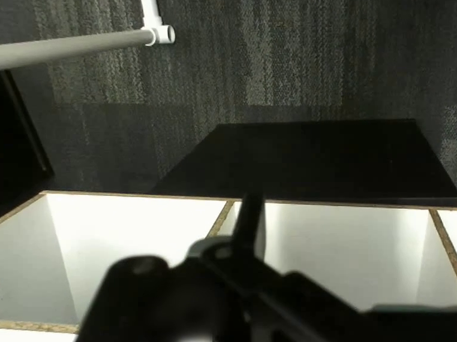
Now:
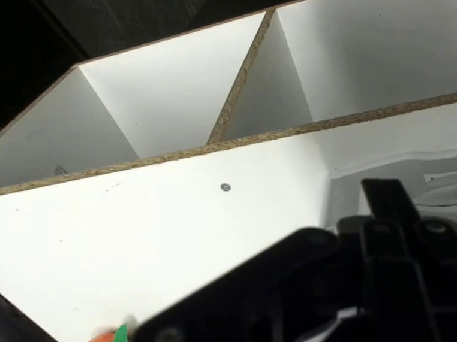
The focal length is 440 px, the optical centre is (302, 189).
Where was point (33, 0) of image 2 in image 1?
[15, 102]
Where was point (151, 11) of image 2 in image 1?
[122, 140]
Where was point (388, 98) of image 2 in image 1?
hidden
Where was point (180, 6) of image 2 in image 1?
[150, 145]
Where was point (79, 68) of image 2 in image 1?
[46, 196]
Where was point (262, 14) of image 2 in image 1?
[223, 203]
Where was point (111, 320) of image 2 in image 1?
out of view
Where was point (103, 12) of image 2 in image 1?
[77, 129]
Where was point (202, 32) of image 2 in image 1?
[168, 201]
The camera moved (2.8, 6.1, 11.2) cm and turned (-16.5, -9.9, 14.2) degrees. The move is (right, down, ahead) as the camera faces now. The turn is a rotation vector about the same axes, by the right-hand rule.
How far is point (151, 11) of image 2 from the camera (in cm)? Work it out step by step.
In image 1: (122, 140)
Lens distortion: small
Corrected for the turn = (122, 140) rotated by (16.5, 9.9, -14.2) degrees = (175, 50)
Parallax in y = 50 - 11 = 39 px
Pixels from centre = 50 - 189 = -139 px
Depth = (focal length * move down - pixels from centre * move ahead) / parallax = (440 * 6.1 - (-139) * 11.2) / 39 = (2684 - (-1556.8)) / 39 = 4240.8 / 39 = 108.7 cm
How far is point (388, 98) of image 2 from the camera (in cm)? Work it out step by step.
In image 1: hidden, so can't triangulate
Depth by eye: about 61.5 cm
